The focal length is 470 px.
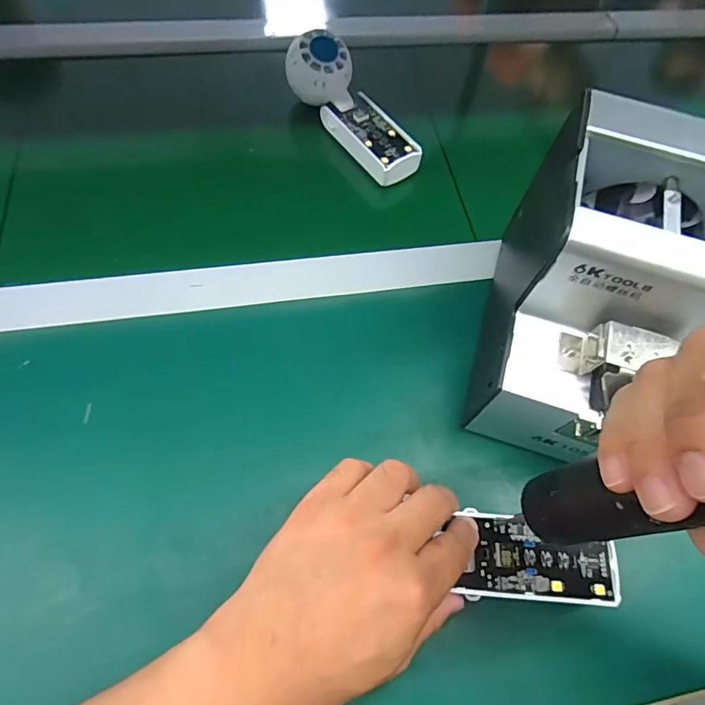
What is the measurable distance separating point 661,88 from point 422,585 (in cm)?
181.4

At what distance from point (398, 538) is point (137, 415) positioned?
21.0cm

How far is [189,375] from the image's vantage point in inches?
14.10

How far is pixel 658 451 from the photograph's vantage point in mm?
147

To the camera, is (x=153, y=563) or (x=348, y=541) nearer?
(x=348, y=541)

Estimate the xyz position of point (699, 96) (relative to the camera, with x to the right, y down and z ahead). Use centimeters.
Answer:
(107.5, -79.1, 144.1)

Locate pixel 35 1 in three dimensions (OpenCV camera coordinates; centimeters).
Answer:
(-73.0, -80.6, 107.1)

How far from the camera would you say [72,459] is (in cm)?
30.3

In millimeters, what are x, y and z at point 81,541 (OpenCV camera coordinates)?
(-166, 116, 284)

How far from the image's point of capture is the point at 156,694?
0.630ft

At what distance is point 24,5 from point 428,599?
1479mm

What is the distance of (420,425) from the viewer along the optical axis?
1.126 ft

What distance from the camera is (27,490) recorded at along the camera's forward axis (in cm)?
29.4

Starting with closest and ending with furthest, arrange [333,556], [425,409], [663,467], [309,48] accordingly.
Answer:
[663,467] < [333,556] < [425,409] < [309,48]

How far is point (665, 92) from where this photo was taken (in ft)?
4.795

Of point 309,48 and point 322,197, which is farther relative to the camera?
point 322,197

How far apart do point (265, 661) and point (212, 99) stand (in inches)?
77.63

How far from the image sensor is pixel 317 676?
0.192m

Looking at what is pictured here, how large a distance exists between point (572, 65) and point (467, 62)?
758mm

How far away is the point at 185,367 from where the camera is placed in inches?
14.18

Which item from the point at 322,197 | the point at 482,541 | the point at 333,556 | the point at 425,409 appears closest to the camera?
the point at 333,556

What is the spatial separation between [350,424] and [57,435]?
7.86 inches

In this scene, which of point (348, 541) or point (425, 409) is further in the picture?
point (425, 409)
